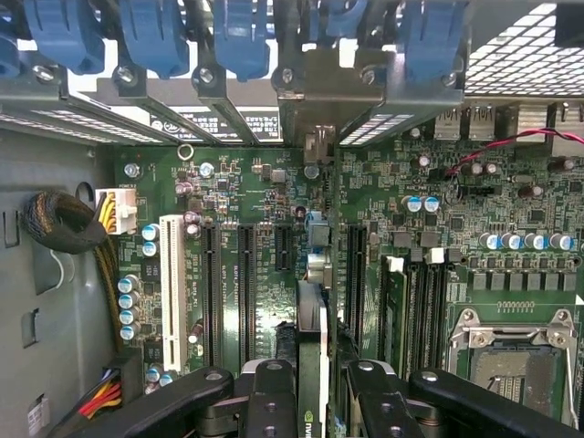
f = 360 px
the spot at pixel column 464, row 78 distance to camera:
9.1 centimeters.
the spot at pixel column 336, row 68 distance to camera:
9.0 centimeters.
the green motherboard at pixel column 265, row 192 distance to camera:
20.1 centimeters.
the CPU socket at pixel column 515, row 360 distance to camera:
21.0 centimeters.
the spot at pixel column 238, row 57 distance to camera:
7.9 centimeters.
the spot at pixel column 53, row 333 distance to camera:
16.2 centimeters.
